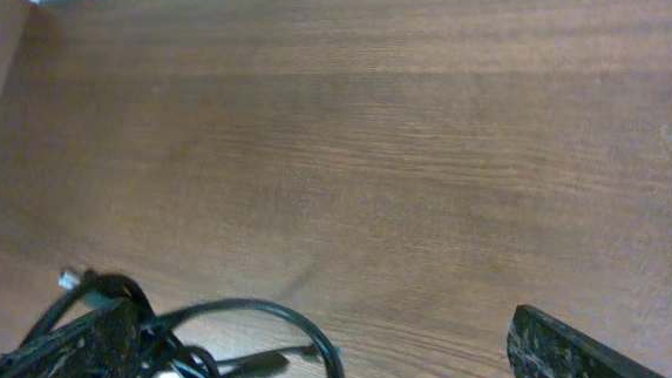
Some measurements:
### Camera distance of the surface at (130,365)? A rough figure will do. Write numbers in words.
Ninety-two millimetres

### Camera distance of the surface at (466,370)? A rough figure will do. Write numbers in words.
Two hundred ninety-nine millimetres

### Camera distance of the surface at (567,255)? A rough figure will do. Write numbers in words.
Two hundred ninety-three millimetres

### Camera distance of the surface at (630,93)? A rough figure will do. Write numbers in words.
Three hundred three millimetres

### Camera distance of the surface at (319,36)? A rough figure will do. Write numbers in words.
Four hundred twenty-one millimetres

